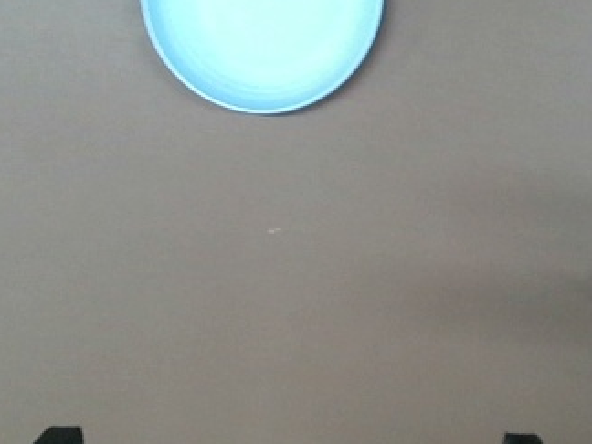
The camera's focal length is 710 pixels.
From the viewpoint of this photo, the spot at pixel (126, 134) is 0.634 m away.
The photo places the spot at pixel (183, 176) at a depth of 0.637 m.
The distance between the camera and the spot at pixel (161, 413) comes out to 0.687 m.
